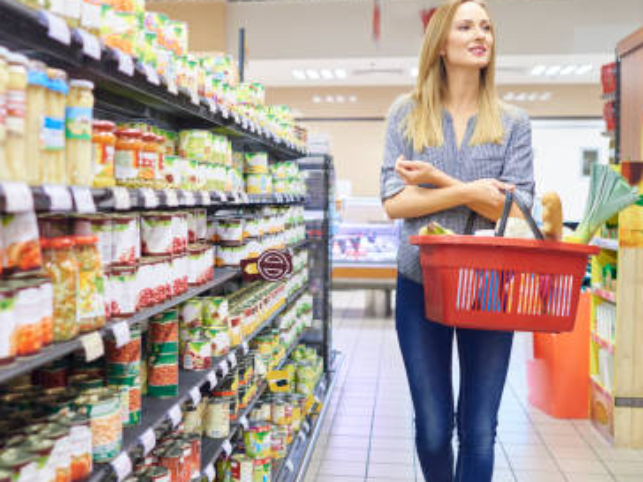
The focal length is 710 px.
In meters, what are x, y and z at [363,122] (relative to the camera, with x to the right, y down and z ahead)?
(0.77, -2.17, 13.18)

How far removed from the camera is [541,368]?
17.3 feet

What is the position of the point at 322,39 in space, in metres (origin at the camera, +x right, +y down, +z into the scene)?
(0.02, -2.80, 10.05)

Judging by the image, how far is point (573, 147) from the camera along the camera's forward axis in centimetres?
1320

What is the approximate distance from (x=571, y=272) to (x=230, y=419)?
5.47 ft

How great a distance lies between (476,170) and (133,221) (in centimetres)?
120

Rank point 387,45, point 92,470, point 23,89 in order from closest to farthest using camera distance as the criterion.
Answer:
1. point 23,89
2. point 92,470
3. point 387,45

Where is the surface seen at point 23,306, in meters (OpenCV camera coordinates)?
(-0.60, 0.13, 1.45)

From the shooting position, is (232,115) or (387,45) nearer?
(232,115)

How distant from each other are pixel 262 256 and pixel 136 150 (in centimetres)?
152

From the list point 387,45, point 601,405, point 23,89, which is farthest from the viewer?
point 387,45

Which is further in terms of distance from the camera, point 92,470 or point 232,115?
point 232,115

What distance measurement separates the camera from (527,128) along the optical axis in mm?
2574

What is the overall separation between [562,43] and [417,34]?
1.96 meters

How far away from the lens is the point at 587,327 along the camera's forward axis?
199 inches

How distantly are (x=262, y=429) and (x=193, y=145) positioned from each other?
1351 mm

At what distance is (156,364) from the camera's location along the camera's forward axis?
2.37m

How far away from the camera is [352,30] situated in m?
9.98

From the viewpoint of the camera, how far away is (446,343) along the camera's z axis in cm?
257

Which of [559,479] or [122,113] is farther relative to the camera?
[559,479]

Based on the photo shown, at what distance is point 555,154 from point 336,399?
926 centimetres

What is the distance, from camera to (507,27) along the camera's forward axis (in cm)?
973

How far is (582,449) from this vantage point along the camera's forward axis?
14.4 ft
